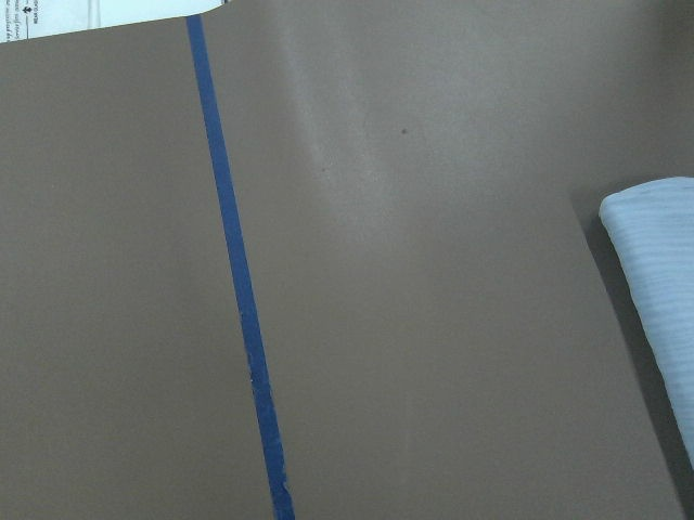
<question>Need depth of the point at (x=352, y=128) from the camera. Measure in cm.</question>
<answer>about 33.1 centimeters</answer>
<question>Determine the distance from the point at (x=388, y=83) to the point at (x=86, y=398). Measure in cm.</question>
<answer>about 26.8 centimeters</answer>
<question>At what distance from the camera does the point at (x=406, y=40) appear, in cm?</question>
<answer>about 35.3 centimeters</answer>
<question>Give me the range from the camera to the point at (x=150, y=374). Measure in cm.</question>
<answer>about 28.0 centimeters</answer>
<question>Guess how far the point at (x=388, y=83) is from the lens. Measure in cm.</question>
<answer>about 34.2 centimeters</answer>
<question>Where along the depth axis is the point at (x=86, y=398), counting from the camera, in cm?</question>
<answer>about 27.4 centimeters</answer>
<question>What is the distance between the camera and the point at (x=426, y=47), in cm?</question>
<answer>about 35.2 centimeters</answer>
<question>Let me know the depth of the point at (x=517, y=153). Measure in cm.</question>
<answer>about 33.4 centimeters</answer>
